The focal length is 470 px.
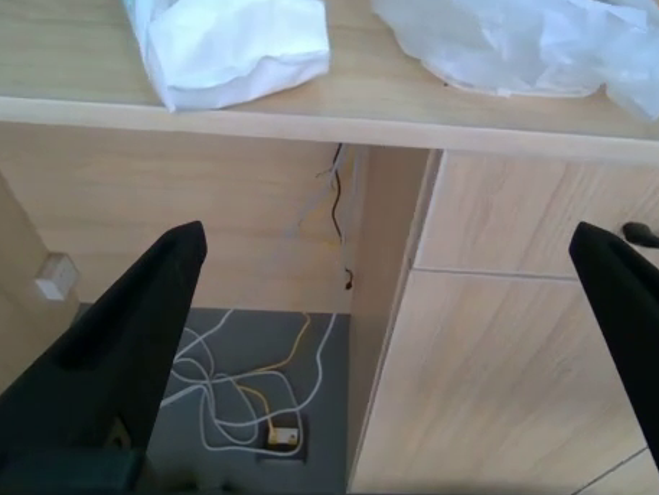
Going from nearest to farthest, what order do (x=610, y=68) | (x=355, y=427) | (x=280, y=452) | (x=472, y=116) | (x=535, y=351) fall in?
1. (x=610, y=68)
2. (x=472, y=116)
3. (x=535, y=351)
4. (x=355, y=427)
5. (x=280, y=452)

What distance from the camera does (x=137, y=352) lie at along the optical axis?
0.298 ft

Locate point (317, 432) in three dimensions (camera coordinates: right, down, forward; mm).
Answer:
(-24, 443, 1140)

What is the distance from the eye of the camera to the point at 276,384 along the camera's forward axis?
1.21m

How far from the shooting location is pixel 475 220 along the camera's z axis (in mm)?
378

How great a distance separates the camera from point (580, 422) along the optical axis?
2.148ft

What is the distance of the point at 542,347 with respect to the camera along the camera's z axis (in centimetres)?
49.6

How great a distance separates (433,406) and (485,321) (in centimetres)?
21.5

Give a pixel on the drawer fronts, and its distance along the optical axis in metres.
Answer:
[589, 348], 0.494 metres

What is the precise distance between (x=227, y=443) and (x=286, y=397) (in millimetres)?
172

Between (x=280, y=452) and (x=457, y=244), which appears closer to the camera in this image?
(x=457, y=244)

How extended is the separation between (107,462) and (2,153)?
1107mm

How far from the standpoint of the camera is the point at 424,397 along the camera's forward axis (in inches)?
23.95

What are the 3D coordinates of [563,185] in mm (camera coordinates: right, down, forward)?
(178, -47, 351)

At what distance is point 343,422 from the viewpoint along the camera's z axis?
1150 mm

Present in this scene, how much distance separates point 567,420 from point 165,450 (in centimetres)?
89.3

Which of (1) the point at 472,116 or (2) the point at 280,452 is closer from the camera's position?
(1) the point at 472,116

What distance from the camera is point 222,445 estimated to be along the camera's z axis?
1130 mm
